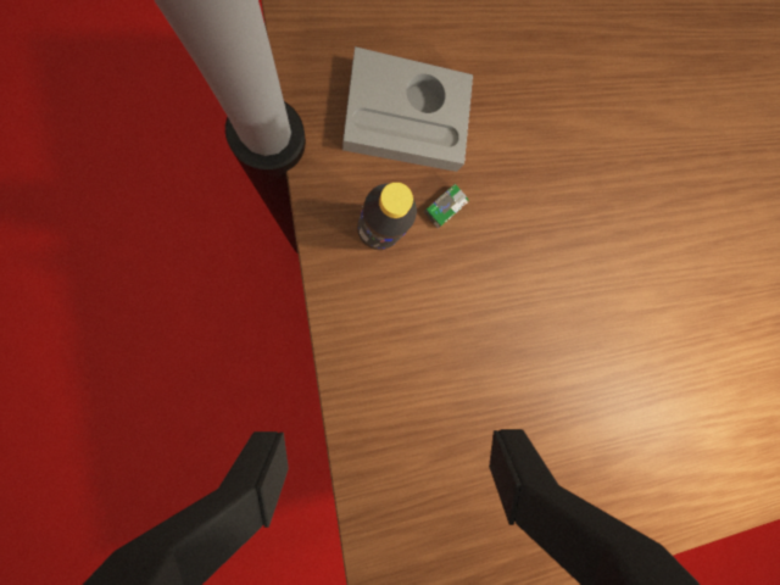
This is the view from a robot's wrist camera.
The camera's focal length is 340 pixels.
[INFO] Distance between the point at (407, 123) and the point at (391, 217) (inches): 6.8 inches
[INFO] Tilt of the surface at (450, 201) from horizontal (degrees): 0 degrees
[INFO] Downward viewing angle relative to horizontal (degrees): 80 degrees
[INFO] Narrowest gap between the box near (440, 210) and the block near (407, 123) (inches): 0.9 inches
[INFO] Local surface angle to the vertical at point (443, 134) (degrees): 89 degrees
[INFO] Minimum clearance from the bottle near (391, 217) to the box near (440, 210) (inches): 1.4 inches
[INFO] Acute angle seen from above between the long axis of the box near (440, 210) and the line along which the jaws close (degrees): 42 degrees
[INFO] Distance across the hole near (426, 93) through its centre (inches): 2.0 inches
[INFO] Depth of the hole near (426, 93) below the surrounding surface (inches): 0.9 inches
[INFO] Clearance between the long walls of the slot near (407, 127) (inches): 1.1 inches
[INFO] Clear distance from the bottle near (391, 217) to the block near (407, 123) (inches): 2.5 inches
